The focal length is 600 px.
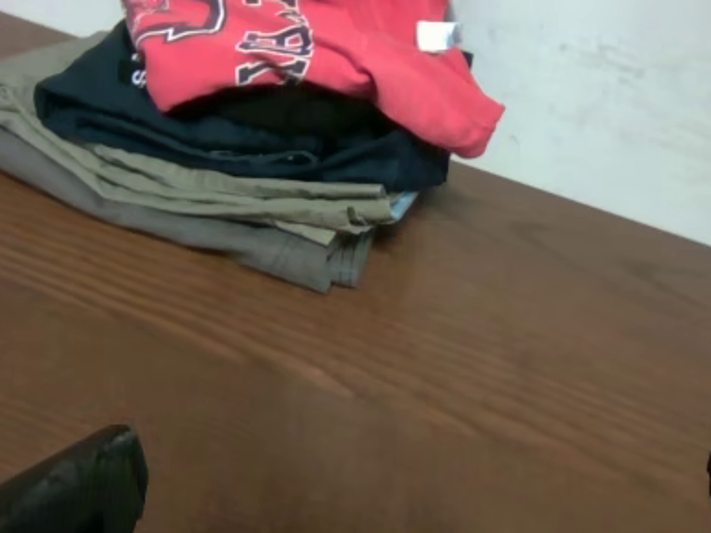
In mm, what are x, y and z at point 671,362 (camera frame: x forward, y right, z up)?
(406, 227, -70)

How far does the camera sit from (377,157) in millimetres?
398

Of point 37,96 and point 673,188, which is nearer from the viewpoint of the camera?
point 37,96

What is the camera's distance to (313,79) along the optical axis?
37.3cm

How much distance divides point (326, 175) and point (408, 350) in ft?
0.420

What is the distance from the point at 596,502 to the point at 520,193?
13.42 inches

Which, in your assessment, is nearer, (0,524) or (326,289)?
(0,524)

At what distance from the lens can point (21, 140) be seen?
15.62 inches

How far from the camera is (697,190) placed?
0.553m

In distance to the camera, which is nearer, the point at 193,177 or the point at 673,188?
the point at 193,177

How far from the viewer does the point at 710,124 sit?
0.519 metres

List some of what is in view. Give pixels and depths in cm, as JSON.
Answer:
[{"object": "khaki garment", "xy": [153, 188], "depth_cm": 39.7}]

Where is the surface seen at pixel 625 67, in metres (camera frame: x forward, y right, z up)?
(0.515, 0.248, 0.183)

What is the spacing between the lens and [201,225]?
39.6 centimetres

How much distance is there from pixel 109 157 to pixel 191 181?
53 millimetres

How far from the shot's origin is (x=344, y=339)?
0.360 m

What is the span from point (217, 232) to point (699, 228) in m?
0.474

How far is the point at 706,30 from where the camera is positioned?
0.481 m
